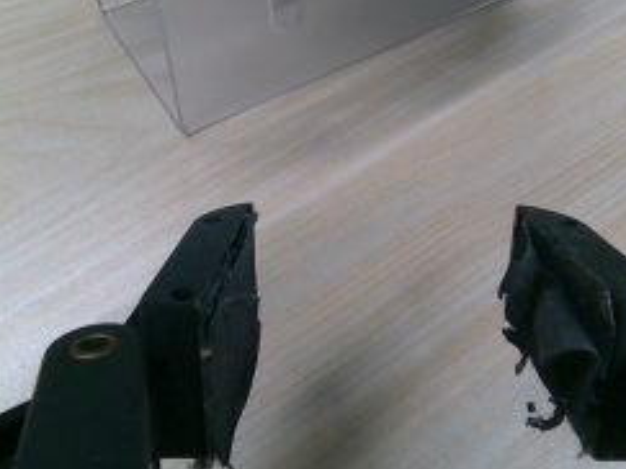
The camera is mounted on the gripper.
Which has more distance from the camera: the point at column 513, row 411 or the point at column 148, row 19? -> The point at column 148, row 19.
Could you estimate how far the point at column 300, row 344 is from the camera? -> Roughly 140 millimeters.
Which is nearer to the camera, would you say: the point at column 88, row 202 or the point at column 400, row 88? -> The point at column 88, row 202.
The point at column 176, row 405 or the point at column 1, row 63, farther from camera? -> The point at column 1, row 63.
